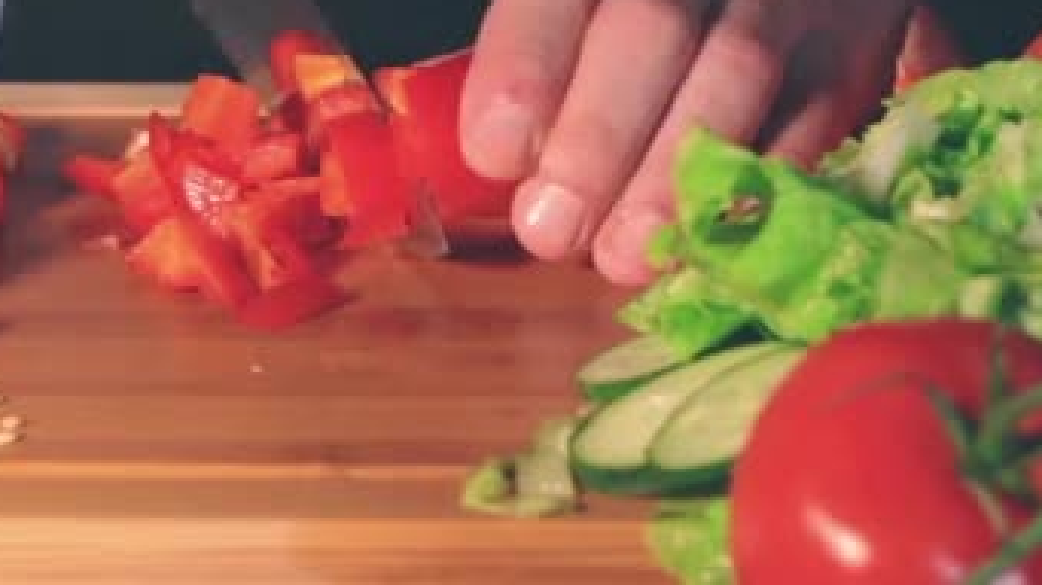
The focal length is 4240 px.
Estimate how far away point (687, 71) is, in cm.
141.2
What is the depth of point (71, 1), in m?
1.827
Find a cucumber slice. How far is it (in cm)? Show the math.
Pixel: (641, 421)
Edge pixels: (577, 476), (775, 342)
Size in the image = √((775 − 577)² + (476 − 342)²) = 239 px
True size ≈ 7.2 cm
Distance from the camera = focal length × true size / size in the image = 4240 × 7.2 / 239 = 127.7 cm
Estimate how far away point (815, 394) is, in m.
1.072
